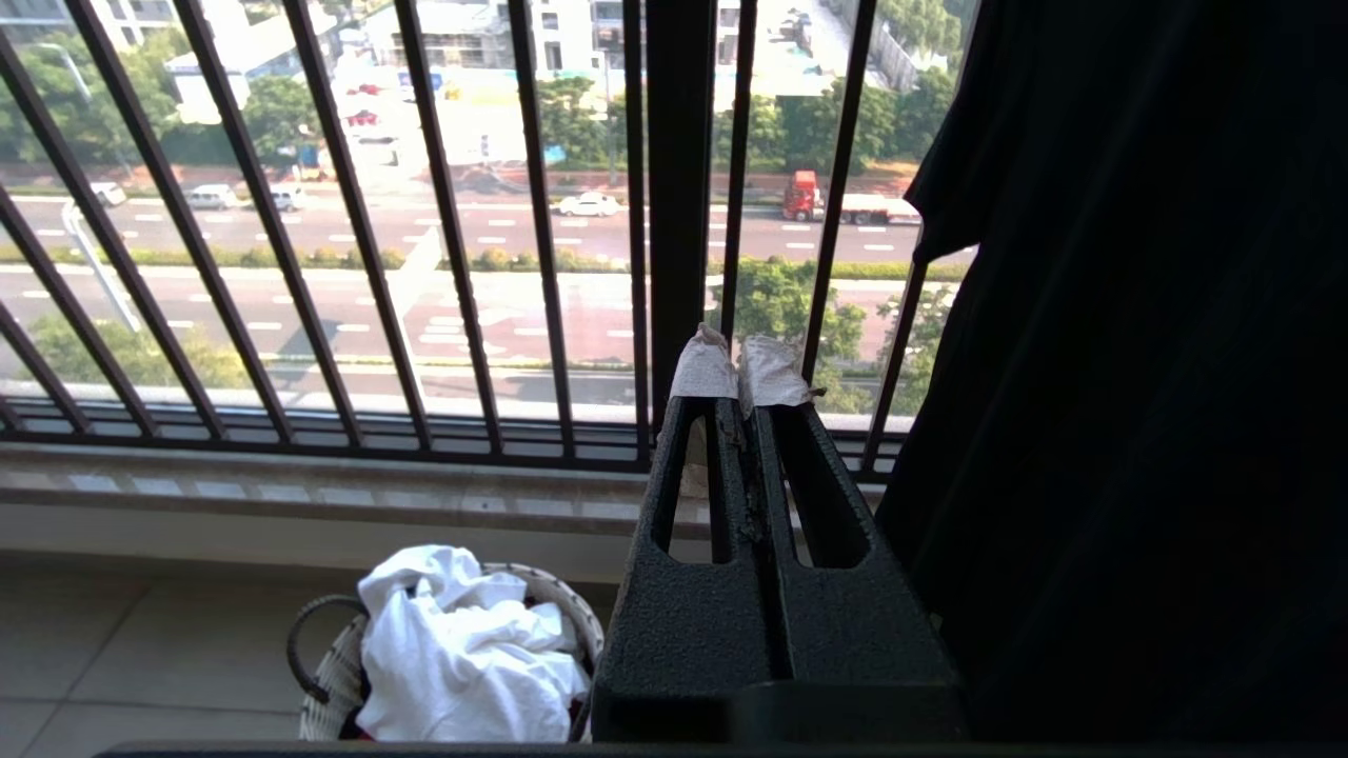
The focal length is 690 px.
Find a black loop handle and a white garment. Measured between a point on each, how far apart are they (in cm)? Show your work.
Black loop handle: at (306, 612), depth ≈ 90.4 cm
White garment: at (475, 672), depth ≈ 83.0 cm
Offset in the image plane ≈ 25.0 cm
Depth offset = 90.4 - 83.0 = 7.4 cm
Straight-line distance = sqrt(offset in the image plane^2 + depth offset^2) = sqrt(25.0^2 + 7.4^2) = 26.1 cm
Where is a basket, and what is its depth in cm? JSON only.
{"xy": [334, 698], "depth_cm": 91.7}
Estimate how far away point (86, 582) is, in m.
1.383
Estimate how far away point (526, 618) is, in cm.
93.0
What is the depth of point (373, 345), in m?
1.143
